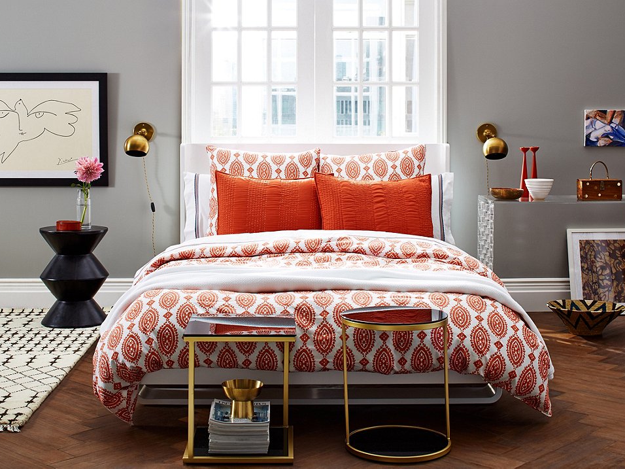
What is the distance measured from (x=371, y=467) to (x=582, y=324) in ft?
7.34

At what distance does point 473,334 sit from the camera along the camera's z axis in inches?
101

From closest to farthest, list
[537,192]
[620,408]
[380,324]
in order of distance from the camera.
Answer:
[380,324], [620,408], [537,192]

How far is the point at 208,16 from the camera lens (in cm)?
488

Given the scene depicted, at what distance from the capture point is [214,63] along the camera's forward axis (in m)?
4.94

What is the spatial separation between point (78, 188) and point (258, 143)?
4.28ft

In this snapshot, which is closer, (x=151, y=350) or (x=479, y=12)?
(x=151, y=350)

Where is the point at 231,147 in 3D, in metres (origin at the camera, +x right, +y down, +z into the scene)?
(-0.56, -0.60, 4.85)

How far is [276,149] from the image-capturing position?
4783mm

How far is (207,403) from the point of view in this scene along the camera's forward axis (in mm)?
2867

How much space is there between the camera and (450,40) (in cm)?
484

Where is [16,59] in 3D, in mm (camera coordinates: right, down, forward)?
(-2031, -1203, 4801)

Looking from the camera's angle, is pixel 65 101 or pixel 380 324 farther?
pixel 65 101

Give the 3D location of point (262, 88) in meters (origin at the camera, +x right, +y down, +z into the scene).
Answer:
(-0.35, -1.03, 4.94)

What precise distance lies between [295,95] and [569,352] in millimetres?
2512

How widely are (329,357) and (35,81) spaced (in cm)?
331

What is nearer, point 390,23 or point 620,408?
point 620,408

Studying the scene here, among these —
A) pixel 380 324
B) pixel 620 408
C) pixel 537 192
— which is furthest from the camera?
pixel 537 192

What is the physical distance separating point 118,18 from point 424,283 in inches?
125

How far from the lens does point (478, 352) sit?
2560 millimetres

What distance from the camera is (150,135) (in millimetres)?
4837

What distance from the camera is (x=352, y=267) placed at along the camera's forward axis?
301 cm

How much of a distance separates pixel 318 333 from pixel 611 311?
88.5 inches
